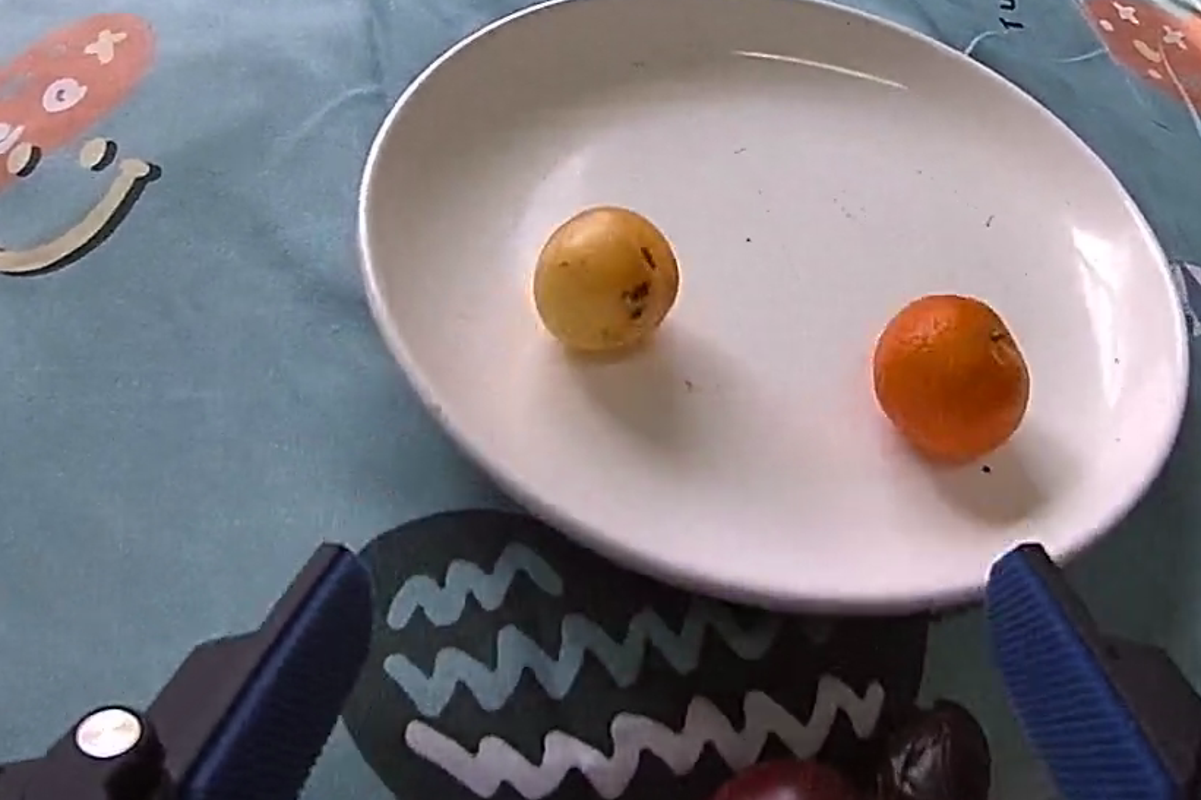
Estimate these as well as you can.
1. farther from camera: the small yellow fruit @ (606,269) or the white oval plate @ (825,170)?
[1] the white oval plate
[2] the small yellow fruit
1
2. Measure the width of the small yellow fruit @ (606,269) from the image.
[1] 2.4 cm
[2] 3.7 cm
2
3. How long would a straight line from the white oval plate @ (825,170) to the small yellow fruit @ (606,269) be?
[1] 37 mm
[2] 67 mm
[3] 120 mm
3
